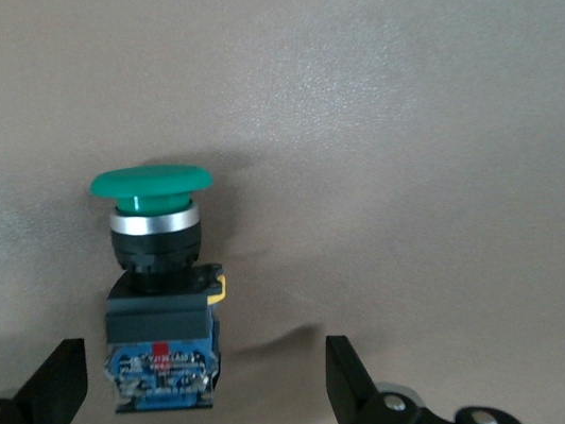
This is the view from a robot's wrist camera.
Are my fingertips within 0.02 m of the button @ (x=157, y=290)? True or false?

False.

